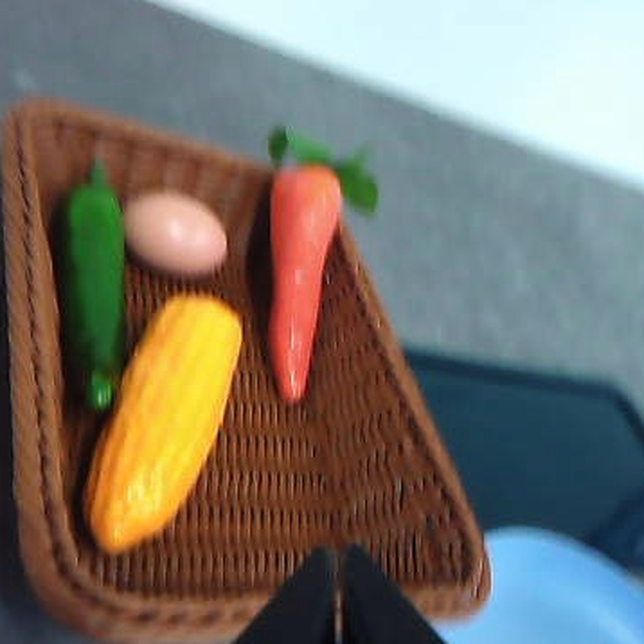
1. How far is it, along the gripper's heading, from the fingertips to the corn seen at <161, 418>? Answer in a sentence.
The approach-axis offset between the TCP and the corn seen at <161, 418> is 19.8 cm.
2. Do we move right or left to line up with the basket seen at <292, 481>? Answer in a sentence.
To center on the basket seen at <292, 481>, the arm must translate left.
3. what sideways move puts the gripper in line with the small pinkish egg seen at <177, 232>? Answer in a sentence.
For the fingers to line up with the small pinkish egg seen at <177, 232>, the hand should shift 8.7 cm left.
4. How far is the green pepper seen at <94, 283> from the end effector fingertips? Answer in a sentence.
The green pepper seen at <94, 283> is located 29.8 cm from the end effector's fingertips.
5. Do I correct left or right to get aligned with the carrot seen at <303, 270>? Answer in a sentence.
To grasp the carrot seen at <303, 270>, the jaws have to slide left.
6. How far laterally do the gripper fingers have to travel to be aligned with the corn seen at <161, 418>? Answer in a sentence.
To line the gripper up with the corn seen at <161, 418>, it needs to move 7.3 cm left.
